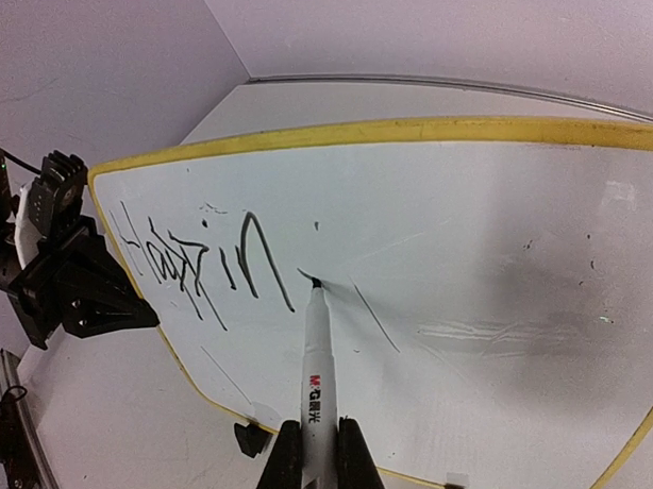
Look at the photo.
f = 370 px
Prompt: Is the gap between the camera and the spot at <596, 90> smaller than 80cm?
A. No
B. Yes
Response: B

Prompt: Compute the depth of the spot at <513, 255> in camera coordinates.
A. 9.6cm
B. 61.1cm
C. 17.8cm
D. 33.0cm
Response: A

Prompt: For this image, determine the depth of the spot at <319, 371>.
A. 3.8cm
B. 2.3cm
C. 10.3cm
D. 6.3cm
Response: C

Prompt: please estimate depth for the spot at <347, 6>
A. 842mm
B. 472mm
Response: B

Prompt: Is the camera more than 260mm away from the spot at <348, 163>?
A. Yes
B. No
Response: B

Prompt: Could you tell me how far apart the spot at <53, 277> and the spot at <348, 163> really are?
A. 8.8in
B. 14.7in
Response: A

